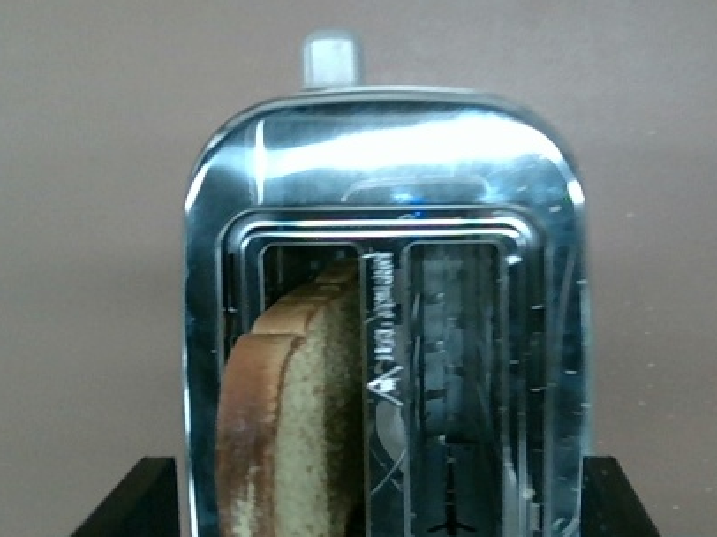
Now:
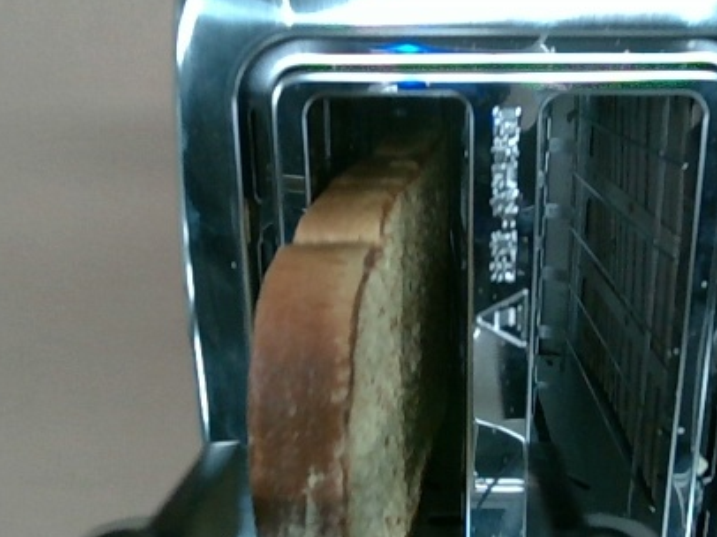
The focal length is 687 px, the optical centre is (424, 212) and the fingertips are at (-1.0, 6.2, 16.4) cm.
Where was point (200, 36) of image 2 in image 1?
[200, 210]
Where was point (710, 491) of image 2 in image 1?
[538, 513]
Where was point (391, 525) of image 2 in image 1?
[312, 533]
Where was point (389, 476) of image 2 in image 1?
[311, 496]
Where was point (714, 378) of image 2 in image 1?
[530, 429]
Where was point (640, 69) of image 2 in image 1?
[464, 228]
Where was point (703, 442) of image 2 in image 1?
[529, 476]
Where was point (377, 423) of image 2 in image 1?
[299, 451]
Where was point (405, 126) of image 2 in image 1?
[336, 265]
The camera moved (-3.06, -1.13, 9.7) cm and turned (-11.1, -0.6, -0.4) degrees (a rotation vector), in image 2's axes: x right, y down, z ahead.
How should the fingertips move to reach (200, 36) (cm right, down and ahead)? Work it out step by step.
In image 1: (200, 210)
Lens distortion: small
With the camera's turn undone = (200, 210) rotated by (11.1, 0.6, 0.4) degrees = (204, 74)
Parallax in y = 74 - 36 = 38 px
Pixels from centre = 74 - 212 = -138 px
Depth = (focal length * move down - pixels from centre * move ahead) / parallax = (687 * (-1.13) - (-138) * 9.7) / 38 = (-776.31 - (-1338.6)) / 38 = 562.29 / 38 = 14.8 cm
Right of the camera = (x - centre x) * depth / focal length = (200 - 424) * 14.8 / 687 = -4.8 cm
Down from the camera = (y - centre y) * depth / focal length = (36 - 212) * 14.8 / 687 = -3.8 cm
From the fingertips = (right, down, depth) - fingertips = (-4.8, -3.8, 14.8) - (-1.0, 6.2, 16.4) = (-3.8, -10.0, -1.6) cm
If I closed now, would that point be between the fingertips? no
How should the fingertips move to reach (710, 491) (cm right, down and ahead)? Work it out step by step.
In image 1: (538, 513)
Lens distortion: small
With the camera's turn undone = (538, 513) rotated by (11.1, 0.6, 0.4) degrees = (537, 366)
Parallax in x = 537 - 710 = -173 px
Pixels from centre = 537 - 424 = 113 px
Depth = (focal length * move right - pixels from centre * move ahead) / parallax = (687 * (-3.06) - 113 * 9.7) / (-173) = (-2102.22 - 1096.1) / (-173) = -3198.32 / (-173) = 18.5 cm
Right of the camera = (x - centre x) * depth / focal length = (710 - 424) * 18.5 / 687 = 7.7 cm
Down from the camera = (y - centre y) * depth / focal length = (491 - 212) * 18.5 / 687 = 7.5 cm
From the fingertips = (right, down, depth) - fingertips = (7.7, 7.5, 18.5) - (-1.0, 6.2, 16.4) = (8.7, 1.3, 2.1) cm
If I closed now, would that point be between the fingertips? no
